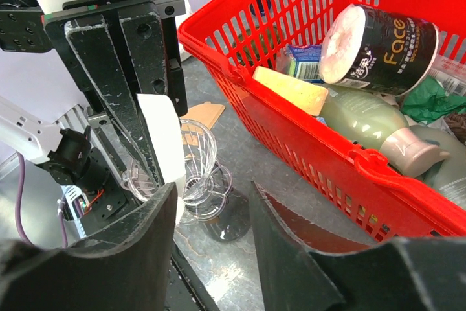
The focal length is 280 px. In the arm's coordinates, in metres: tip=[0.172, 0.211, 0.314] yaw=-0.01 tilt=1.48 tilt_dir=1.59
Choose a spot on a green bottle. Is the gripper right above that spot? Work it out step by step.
Green bottle: pixel (357, 113)
Spot straight below the gripper: (285, 283)
Error right in the image ≈ 0.138 m
Error up in the image ≈ 0.185 m
Image right, in the arm's axes = (cos(yaw), sin(yaw)) = (cos(-0.01), sin(-0.01)) = (1.000, -0.010)
Image up, in the arm's axes = (-sin(yaw), cos(yaw)) = (0.010, 1.000)
Move = error right · image right + error up · image up = 0.138 · (1.000, -0.010) + 0.185 · (0.010, 1.000) = (0.140, 0.184) m
New position = tip + move = (0.172, 0.211) + (0.140, 0.184) = (0.312, 0.395) m
Distance to move = √(0.140² + 0.184²) = 0.231 m
Lined up (within 0.02 m)? 0.231 ≥ 0.02, so no
